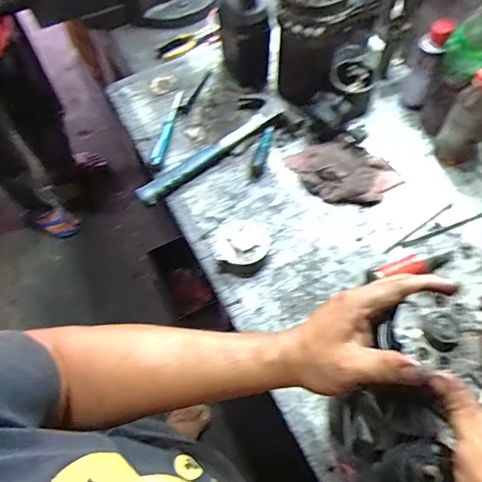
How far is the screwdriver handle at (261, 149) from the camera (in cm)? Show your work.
Opposite edges: (269, 126), (253, 178)
Physical span ~ 10.3 cm
Span in the image = sqrt((269 - 253)**2 + (178 - 126)**2) = 54 px
Focal length ~ 440 px
Distance from the camera = focal length * physical span / span in the image = 440 * 10.3 / 54 = 83.9 cm
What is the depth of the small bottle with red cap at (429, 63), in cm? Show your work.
Opposite edges: (443, 18), (407, 108)
Physical span ~ 17.8 cm
Span in the image = sqrt((443 - 407)**2 + (108 - 18)**2) = 97 px
Distance from the camera = focal length * physical span / span in the image = 440 * 17.8 / 97 = 80.7 cm
